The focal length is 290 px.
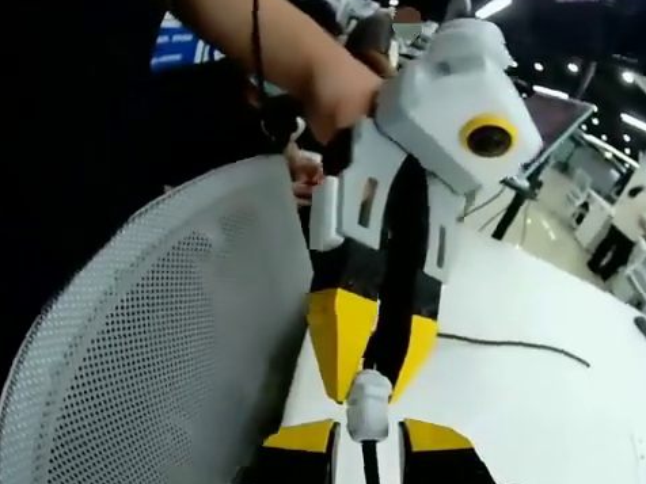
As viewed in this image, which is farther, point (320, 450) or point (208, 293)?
point (208, 293)

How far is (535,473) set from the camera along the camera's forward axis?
0.550 feet

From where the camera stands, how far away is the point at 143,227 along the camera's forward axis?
0.167 meters

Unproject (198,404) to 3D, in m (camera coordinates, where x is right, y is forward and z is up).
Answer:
(-0.103, 0.187, -0.124)

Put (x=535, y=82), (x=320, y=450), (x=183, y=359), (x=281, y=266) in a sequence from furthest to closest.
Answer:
1. (x=535, y=82)
2. (x=281, y=266)
3. (x=183, y=359)
4. (x=320, y=450)

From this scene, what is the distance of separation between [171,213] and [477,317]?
38.7 cm

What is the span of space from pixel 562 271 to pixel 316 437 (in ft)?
2.457

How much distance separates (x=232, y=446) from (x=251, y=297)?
0.140m

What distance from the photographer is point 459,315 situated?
35.2 cm

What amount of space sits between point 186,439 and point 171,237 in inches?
6.04

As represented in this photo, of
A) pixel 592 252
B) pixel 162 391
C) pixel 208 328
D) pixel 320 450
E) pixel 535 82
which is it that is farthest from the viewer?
pixel 535 82

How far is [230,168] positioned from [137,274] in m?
0.116

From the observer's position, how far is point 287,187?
0.294 m

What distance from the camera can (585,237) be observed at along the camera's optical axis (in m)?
2.724

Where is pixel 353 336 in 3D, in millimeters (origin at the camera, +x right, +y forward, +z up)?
(12, 111, -38)

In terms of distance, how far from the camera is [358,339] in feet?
0.369

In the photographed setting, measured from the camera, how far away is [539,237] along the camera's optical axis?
2640 mm

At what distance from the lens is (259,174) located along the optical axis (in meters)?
0.257

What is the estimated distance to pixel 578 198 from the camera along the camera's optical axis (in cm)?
307.0

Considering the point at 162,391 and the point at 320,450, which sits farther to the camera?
the point at 162,391

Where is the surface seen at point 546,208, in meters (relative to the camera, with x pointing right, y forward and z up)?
(3.487, 3.553, 0.683)

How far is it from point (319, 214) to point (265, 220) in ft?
0.529

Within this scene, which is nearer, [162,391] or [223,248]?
[162,391]
